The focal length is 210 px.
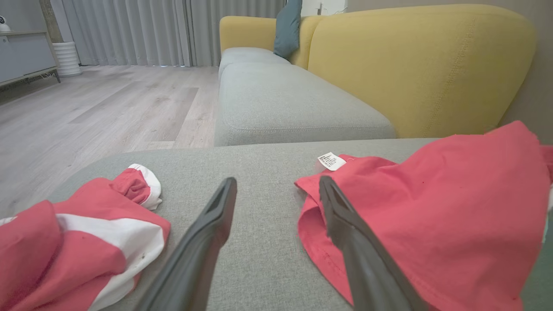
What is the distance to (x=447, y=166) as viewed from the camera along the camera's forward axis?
0.240 metres

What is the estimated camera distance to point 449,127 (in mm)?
615

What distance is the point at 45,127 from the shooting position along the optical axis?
123.6cm

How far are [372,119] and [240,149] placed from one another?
0.467 m

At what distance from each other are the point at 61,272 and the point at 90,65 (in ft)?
13.783

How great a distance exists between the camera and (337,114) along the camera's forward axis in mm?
644

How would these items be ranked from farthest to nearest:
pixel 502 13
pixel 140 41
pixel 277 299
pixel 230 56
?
1. pixel 140 41
2. pixel 230 56
3. pixel 502 13
4. pixel 277 299

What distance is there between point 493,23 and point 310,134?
531mm

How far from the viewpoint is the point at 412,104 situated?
25.56 inches

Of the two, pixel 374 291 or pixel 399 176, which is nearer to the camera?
pixel 374 291

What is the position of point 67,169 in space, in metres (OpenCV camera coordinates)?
(-0.933, 0.020, 0.901)

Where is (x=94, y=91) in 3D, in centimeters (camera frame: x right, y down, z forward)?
(-169.3, -68.2, 189.2)

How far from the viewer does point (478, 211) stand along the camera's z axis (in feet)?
0.556

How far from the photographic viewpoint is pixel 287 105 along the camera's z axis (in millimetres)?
656

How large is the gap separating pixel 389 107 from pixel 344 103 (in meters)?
0.166

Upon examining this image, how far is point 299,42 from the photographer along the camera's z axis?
5.294ft

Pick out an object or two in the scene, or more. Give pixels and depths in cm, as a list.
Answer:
- garment (431, 207): 19.3 cm
- wooden floor (108, 108): 154.8 cm

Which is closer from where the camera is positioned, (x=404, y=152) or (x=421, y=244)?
(x=421, y=244)
